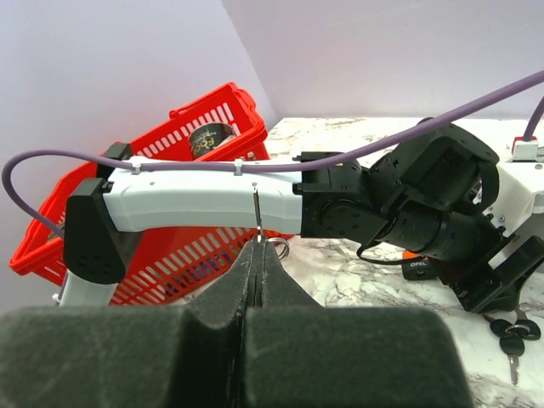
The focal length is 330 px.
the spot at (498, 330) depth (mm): 372
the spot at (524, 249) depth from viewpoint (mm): 314
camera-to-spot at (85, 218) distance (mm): 295
